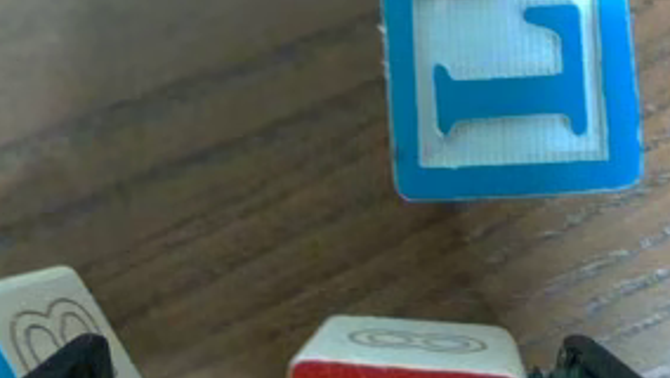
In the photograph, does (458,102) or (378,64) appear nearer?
(458,102)

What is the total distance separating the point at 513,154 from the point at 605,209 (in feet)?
0.116

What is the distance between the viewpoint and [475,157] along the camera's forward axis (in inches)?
3.76

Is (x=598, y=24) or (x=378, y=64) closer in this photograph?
(x=598, y=24)

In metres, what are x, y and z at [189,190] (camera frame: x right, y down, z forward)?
(-0.025, 0.000, 0.133)

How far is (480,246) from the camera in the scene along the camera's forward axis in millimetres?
125

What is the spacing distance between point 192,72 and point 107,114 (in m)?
0.017

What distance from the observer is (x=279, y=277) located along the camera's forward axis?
0.131m

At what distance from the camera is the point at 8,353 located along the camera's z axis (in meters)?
0.107

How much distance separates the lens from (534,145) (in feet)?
0.310

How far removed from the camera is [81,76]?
13.6 cm

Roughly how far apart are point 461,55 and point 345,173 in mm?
39

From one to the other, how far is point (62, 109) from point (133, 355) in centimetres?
4.5

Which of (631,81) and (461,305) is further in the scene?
(461,305)

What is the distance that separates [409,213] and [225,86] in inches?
1.50

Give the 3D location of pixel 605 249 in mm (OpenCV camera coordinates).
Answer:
(42, 9, 123)

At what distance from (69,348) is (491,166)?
5.4 cm

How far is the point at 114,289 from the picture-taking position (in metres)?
0.135

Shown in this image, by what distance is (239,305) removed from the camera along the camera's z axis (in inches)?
5.19

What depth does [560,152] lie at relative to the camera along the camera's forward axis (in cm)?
9.4

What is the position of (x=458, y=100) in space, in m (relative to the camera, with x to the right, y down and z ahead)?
(0.015, -0.011, 0.096)
